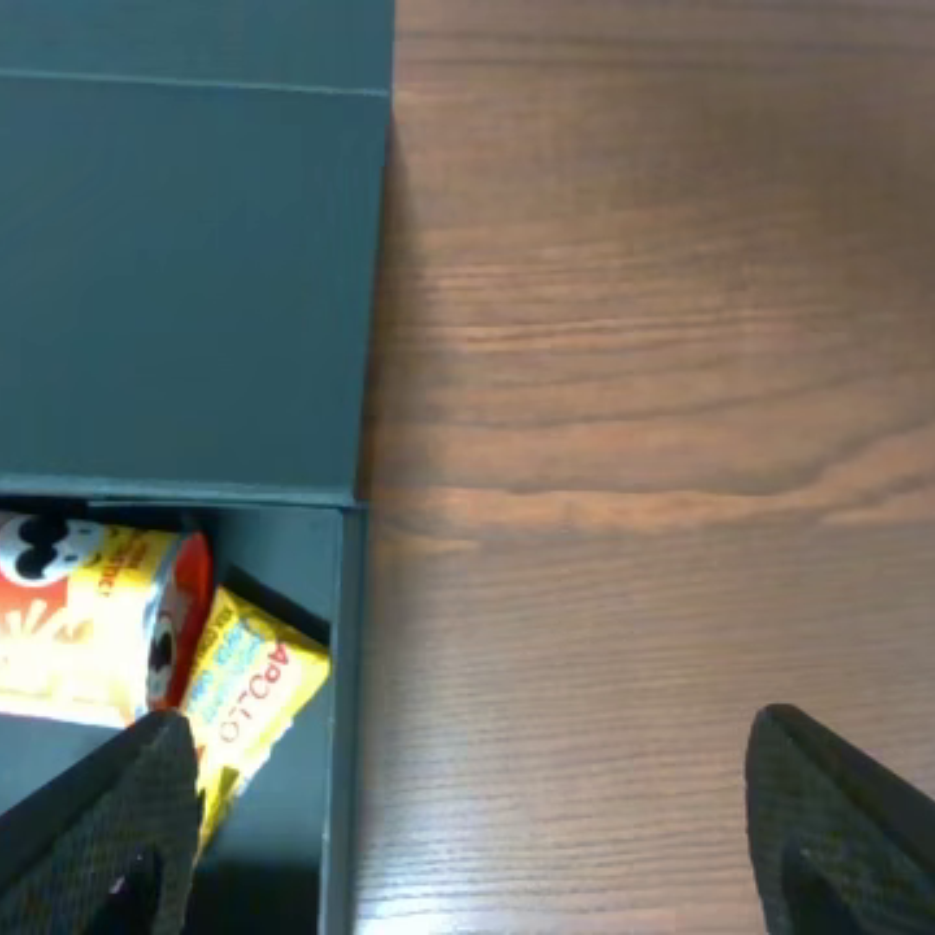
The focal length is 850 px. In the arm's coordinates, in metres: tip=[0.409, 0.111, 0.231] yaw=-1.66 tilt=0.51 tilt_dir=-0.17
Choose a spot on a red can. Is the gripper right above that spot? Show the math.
Red can: pixel (3, 611)
Where the gripper would land: (435, 603)
Offset right in the image ≈ -0.134 m
Offset up in the image ≈ 0.002 m
Image right, in the arm's axes = (cos(yaw), sin(yaw)) = (cos(-1.66), sin(-1.66)) = (-0.089, -0.996)
Image up, in the arm's axes = (-sin(yaw), cos(yaw)) = (0.996, -0.089)
Move = offset right × image right + offset up × image up = -0.134 × (-0.089, -0.996) + 0.002 × (0.996, -0.089) = (0.014, 0.133) m
New position = tip + move = (0.409, 0.111) + (0.014, 0.133) = (0.423, 0.244) m
Distance to move = √(0.014² + 0.133²) = 0.134 m
Lined up (within 0.02 m)? 0.134 ≥ 0.02, so no
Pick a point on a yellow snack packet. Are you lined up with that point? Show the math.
Yellow snack packet: pixel (248, 702)
Where the gripper would land: (435, 603)
Offset right in the image ≈ -0.067 m
Offset up in the image ≈ -0.034 m
Image right, in the arm's axes = (cos(yaw), sin(yaw)) = (cos(-1.66), sin(-1.66)) = (-0.089, -0.996)
Image up, in the arm's axes = (-sin(yaw), cos(yaw)) = (0.996, -0.089)
Move = offset right × image right + offset up × image up = -0.067 × (-0.089, -0.996) + (-0.034) × (0.996, -0.089) = (-0.028, 0.070) m
New position = tip + move = (0.409, 0.111) + (-0.028, 0.070) = (0.381, 0.181) m
Distance to move = √((-0.028)² + 0.070²) = 0.075 m
Lined up (within 0.02 m)? 0.075 ≥ 0.02, so no
